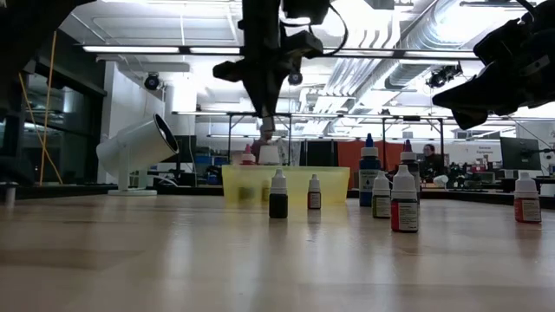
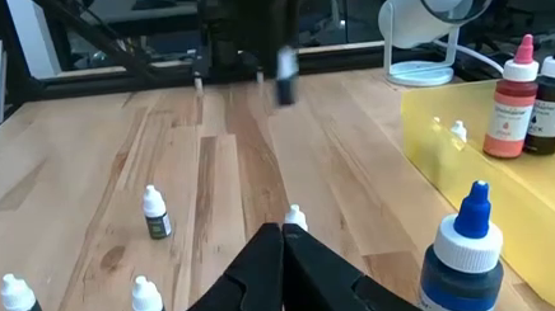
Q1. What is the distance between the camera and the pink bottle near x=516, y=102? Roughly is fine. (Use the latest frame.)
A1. Estimated at 410 mm.

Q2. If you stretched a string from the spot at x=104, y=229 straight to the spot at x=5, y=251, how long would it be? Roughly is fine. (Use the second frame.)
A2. About 86 mm, straight-line.

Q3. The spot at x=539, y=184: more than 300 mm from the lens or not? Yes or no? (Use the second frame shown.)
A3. Yes

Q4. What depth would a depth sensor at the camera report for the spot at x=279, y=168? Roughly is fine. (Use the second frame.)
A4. Looks like 450 mm.

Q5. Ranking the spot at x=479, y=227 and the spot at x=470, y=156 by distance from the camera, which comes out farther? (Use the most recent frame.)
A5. I'd go with the spot at x=470, y=156.

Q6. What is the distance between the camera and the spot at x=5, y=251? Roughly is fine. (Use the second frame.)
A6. Close to 338 mm.

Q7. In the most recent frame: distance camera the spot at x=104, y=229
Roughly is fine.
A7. That's 364 mm.

